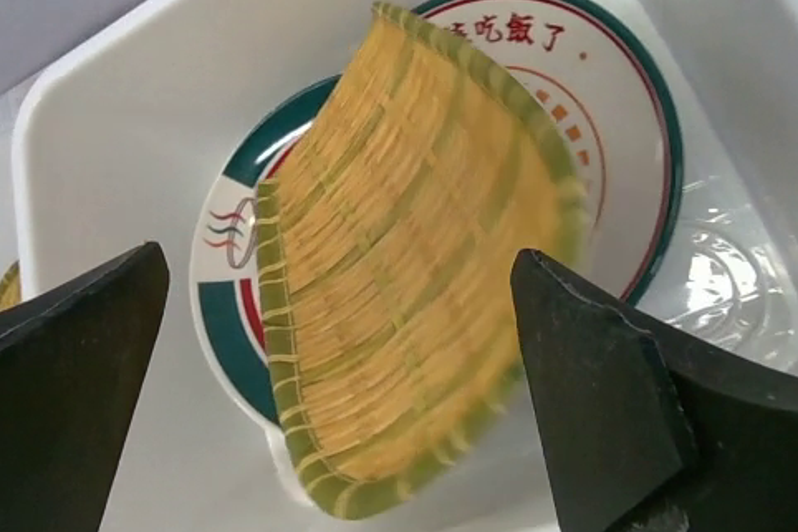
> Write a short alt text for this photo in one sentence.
A woven item rests on top of a patterned plate in a white bin, with gripper fingers on either side.
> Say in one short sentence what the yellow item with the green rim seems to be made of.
It seems to be made of woven bamboo or a similar plant fibre.
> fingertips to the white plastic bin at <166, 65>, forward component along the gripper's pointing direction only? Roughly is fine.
roughly 194 mm
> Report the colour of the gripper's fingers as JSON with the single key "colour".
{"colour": "black"}
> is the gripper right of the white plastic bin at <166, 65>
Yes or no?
yes
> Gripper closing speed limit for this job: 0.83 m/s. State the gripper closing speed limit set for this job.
0.83 m/s
